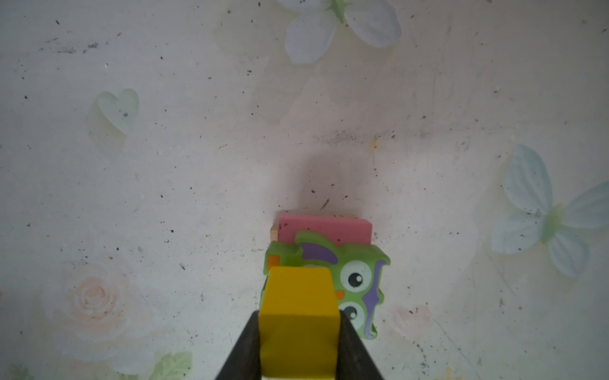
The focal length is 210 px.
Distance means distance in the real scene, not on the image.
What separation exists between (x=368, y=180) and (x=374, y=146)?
0.025 meters

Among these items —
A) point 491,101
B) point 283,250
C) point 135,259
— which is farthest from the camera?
point 135,259

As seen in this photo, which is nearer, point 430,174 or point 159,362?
point 430,174

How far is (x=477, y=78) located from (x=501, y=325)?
0.197 meters

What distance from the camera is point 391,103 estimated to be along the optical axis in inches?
6.61

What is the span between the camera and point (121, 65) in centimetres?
16.9

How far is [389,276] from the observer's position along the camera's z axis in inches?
7.24

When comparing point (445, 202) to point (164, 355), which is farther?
point (164, 355)

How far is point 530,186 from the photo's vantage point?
173 mm

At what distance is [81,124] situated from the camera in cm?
17.5

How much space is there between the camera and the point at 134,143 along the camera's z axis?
17.5cm

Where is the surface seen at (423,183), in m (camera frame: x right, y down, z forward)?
(0.103, -0.013, 0.175)

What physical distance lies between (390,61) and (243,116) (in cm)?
12.2

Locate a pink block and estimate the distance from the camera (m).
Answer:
[324, 227], 0.136 m

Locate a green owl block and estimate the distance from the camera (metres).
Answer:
(360, 274), 0.119 metres

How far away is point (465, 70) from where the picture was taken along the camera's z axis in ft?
0.538

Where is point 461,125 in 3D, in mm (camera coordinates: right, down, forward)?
(129, -56, 169)

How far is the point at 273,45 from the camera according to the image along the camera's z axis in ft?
0.541

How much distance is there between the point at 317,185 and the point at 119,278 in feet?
0.627
